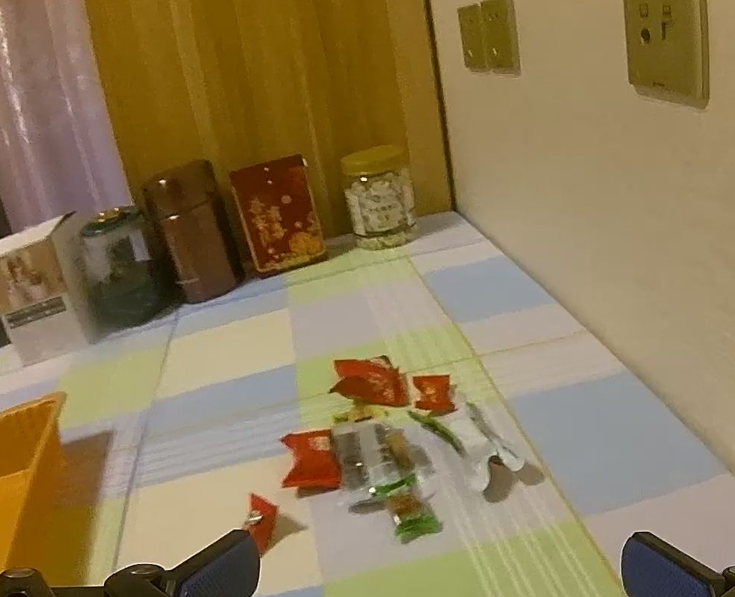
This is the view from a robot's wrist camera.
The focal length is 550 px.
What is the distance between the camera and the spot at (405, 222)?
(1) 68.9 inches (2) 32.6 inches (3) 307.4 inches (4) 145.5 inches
(2) 32.6 inches
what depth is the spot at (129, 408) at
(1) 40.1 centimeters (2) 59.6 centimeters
(2) 59.6 centimeters
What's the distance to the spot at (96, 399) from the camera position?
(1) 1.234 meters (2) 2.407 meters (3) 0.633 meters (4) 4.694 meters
(3) 0.633 meters
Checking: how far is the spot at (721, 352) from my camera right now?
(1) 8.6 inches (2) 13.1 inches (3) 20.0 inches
(2) 13.1 inches
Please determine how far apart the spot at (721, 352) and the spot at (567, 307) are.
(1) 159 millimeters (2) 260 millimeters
(2) 260 millimeters
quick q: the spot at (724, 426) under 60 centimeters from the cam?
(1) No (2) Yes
(2) Yes
